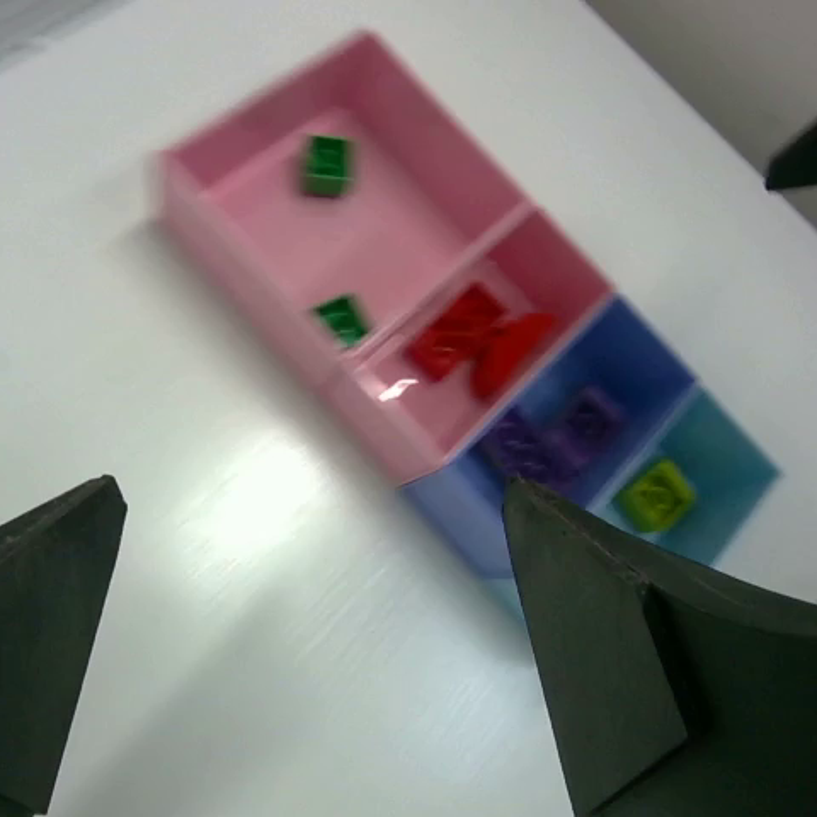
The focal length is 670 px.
- Which of the green lego @ (657, 497) or the red lego @ (513, 341) has the larger y coordinate if y increases upward in the image?
- the red lego
- If the square green brick @ (339, 314) were packed so it is in the same image column as the green lego @ (657, 497), would that mean pushing it left?
- no
- A robot computes the horizontal offset from the square green brick @ (339, 314) to the green lego @ (657, 497) in image pixels, with x increasing rightward. Is that offset positive or negative?
- positive
- If y coordinates were measured upward from the bottom edge of the photo, which of the green lego @ (657, 497) or the red lego @ (513, 341) would have the smaller y?
- the green lego
